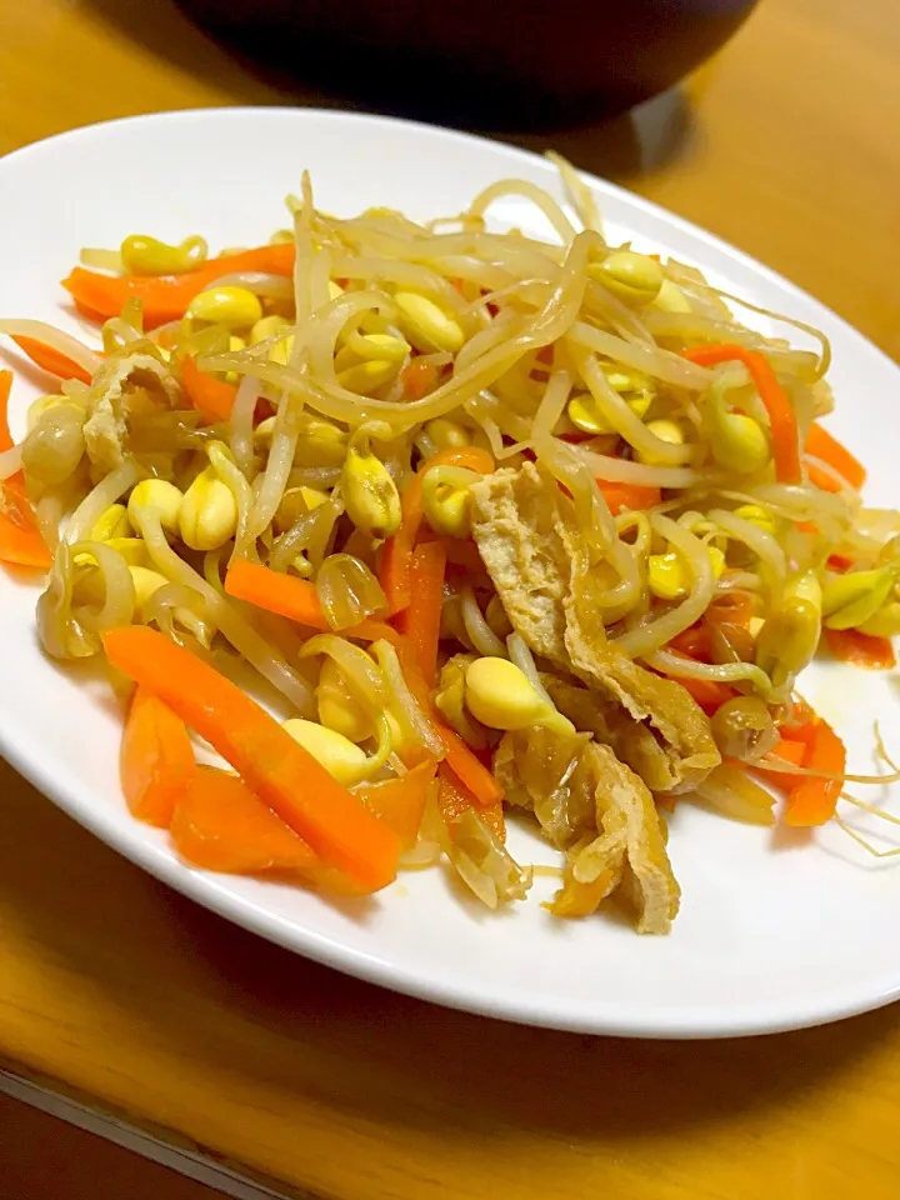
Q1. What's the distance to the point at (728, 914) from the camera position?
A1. 217 millimetres

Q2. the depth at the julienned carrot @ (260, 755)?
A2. 204 millimetres

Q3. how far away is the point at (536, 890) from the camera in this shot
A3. 211 millimetres

